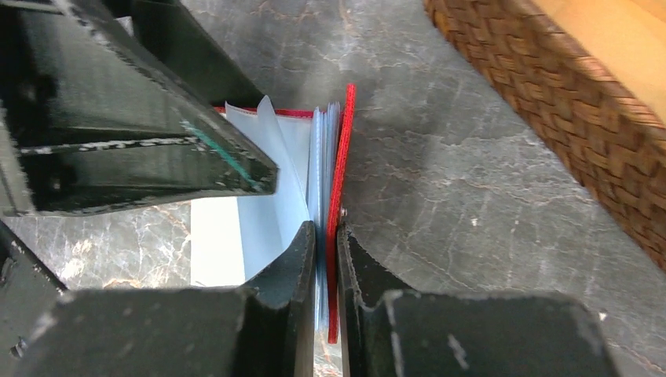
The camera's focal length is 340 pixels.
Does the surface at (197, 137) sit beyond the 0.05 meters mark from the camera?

Yes

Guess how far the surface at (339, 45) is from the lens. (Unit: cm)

It's about 20.5 centimeters away.

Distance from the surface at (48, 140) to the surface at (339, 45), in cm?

roughly 15.5 centimeters

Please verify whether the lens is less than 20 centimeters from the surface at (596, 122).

Yes

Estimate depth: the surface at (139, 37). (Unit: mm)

Around 181 millimeters.

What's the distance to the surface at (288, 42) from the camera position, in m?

The surface at (288, 42) sits about 0.216 meters away.

